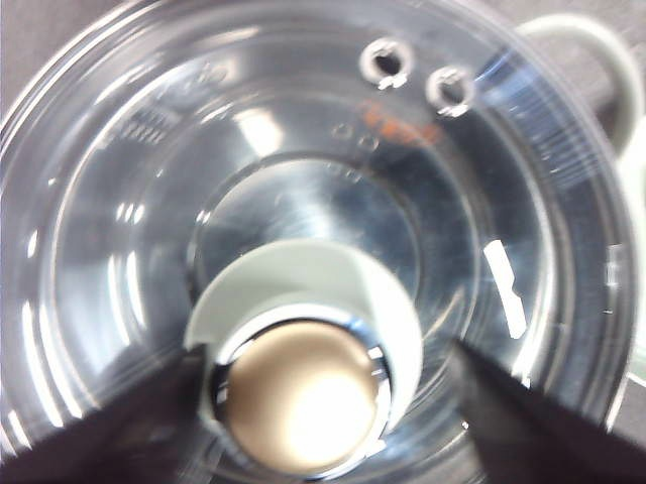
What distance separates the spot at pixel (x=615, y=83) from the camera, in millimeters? 181 mm
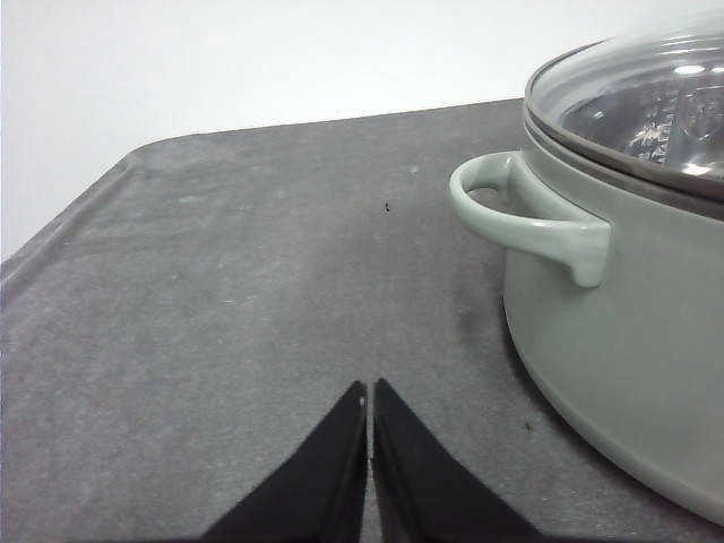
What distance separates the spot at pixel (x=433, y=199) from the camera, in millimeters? 483 mm
